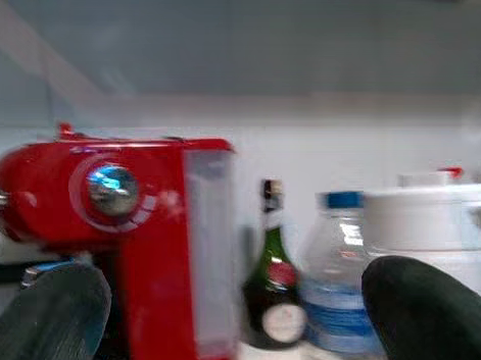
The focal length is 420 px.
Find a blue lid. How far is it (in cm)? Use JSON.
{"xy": [335, 199], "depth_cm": 29.9}
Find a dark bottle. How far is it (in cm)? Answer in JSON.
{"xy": [276, 314], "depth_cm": 56.0}
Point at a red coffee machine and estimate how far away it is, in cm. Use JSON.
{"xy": [144, 205], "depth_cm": 39.9}
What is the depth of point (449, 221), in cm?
48.9
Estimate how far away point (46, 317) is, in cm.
6.8
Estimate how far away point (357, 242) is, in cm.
29.9
